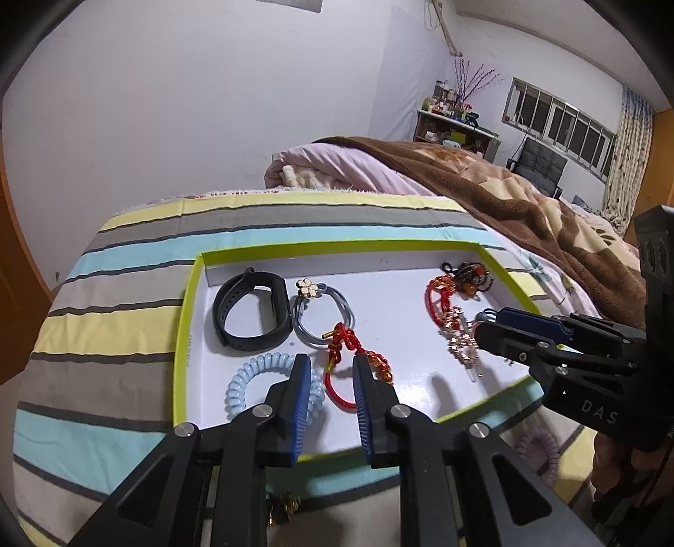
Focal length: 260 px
Does the camera see the spot at pixel column 347, row 123 from a shorter distance than the shallow green-rimmed tray at column 185, row 337?
(a) No
(b) Yes
Answer: a
Can you tell how far the spot at pixel column 257, row 86 is from the camera?
(a) 0.883 m
(b) 1.288 m
Answer: a
How distant is the shallow green-rimmed tray at column 185, row 337 from the spot at pixel column 264, row 82?
(a) 5.476 m
(b) 0.633 m
(c) 1.300 m
(d) 2.668 m
Answer: c
I want to know how far the spot at pixel column 356, row 184 is from the camera.
(a) 0.122 m
(b) 0.257 m
(c) 0.539 m
(d) 1.132 m
Answer: c
Would you say the spot at pixel column 163, row 277 or the spot at pixel column 264, row 82 is farther from the camera?
(a) the spot at pixel column 264, row 82
(b) the spot at pixel column 163, row 277
Answer: a
So how far away from us is the spot at pixel column 444, row 272 in this picture?
(a) 0.361 m
(b) 0.254 m
(c) 0.512 m
Answer: b
Need depth of the spot at pixel column 170, row 363 from the camera.
(a) 0.143 m
(b) 0.041 m
(c) 0.077 m
(d) 0.022 m
Answer: a
